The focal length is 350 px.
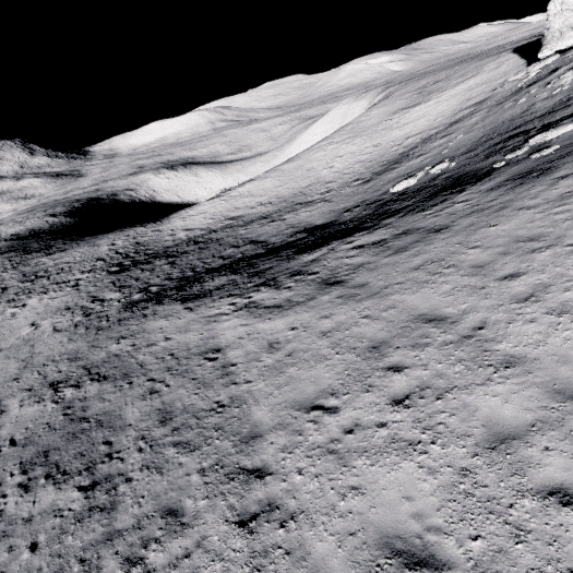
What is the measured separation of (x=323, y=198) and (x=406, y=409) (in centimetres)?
3062

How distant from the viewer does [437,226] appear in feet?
47.5

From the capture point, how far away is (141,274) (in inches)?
1300

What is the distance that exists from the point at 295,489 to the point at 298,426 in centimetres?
162

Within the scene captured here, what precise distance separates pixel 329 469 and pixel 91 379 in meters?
13.8

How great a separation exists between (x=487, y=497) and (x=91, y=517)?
9.64 metres

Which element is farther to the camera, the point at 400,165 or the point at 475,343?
the point at 400,165

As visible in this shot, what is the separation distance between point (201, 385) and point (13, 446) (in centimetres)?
809

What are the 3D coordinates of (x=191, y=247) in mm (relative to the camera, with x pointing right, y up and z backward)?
(-9917, 4172, -37426)

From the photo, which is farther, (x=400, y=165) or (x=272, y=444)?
(x=400, y=165)

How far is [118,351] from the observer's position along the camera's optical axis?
61.6 ft

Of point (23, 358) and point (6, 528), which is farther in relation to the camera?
point (23, 358)

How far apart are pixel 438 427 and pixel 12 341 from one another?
101ft

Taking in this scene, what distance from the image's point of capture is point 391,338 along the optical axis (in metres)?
9.92

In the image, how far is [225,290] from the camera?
68.9 ft

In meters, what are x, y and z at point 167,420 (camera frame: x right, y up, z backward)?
(-3.88, -4.40, -11.78)

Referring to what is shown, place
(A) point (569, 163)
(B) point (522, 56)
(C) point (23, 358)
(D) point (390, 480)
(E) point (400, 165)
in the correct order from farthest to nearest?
1. (B) point (522, 56)
2. (E) point (400, 165)
3. (C) point (23, 358)
4. (A) point (569, 163)
5. (D) point (390, 480)

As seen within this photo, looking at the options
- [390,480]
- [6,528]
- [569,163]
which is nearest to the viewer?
[390,480]

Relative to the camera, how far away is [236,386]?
11744 mm

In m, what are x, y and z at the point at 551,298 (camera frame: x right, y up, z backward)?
(6.46, -0.29, -8.13)

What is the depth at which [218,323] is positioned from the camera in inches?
670

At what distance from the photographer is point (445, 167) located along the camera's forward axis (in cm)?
2273

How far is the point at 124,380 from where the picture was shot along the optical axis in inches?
617
